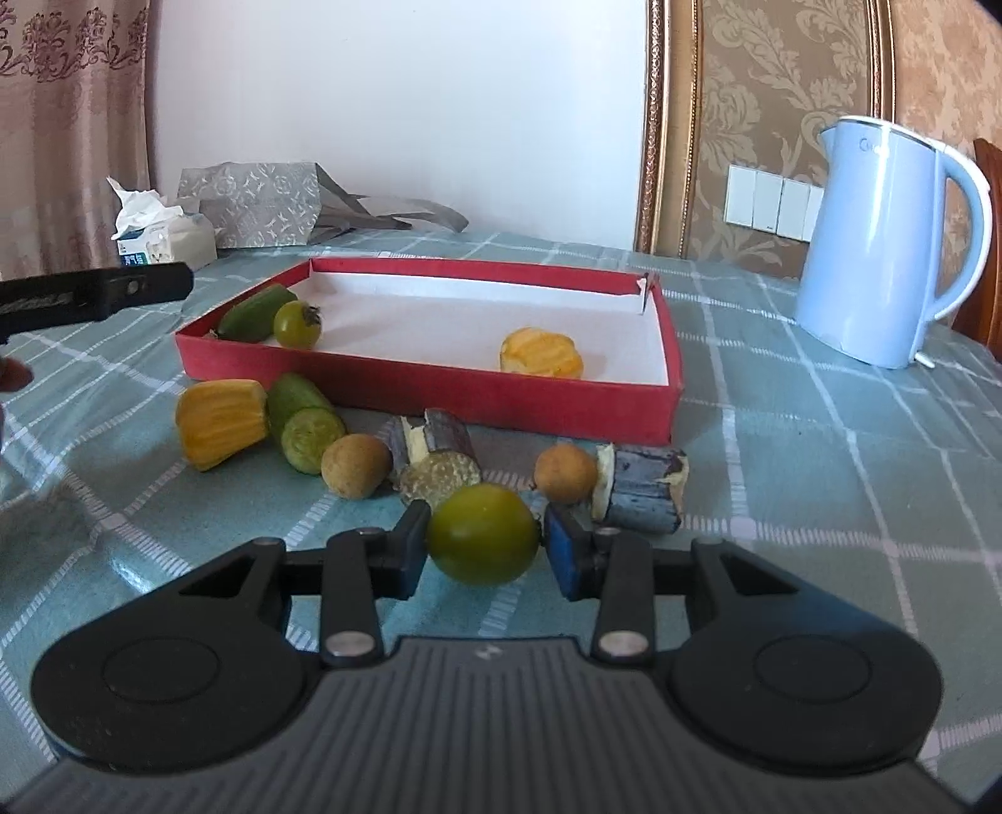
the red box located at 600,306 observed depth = 38 centimetres.
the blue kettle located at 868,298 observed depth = 32 centimetres.
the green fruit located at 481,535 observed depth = 12 centimetres.
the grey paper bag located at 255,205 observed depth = 57 centimetres.
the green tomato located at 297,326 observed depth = 29 centimetres.
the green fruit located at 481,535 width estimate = 3 centimetres.
